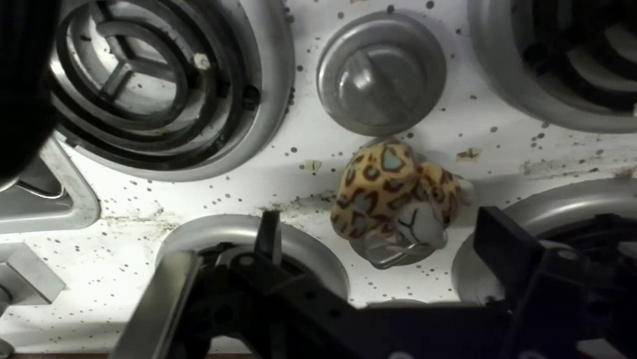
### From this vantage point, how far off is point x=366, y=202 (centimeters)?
16.1 centimeters

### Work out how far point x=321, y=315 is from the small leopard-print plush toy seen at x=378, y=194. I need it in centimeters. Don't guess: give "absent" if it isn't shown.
8.5 centimeters

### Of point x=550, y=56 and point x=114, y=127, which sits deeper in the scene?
point x=114, y=127

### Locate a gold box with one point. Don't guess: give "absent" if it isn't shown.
absent

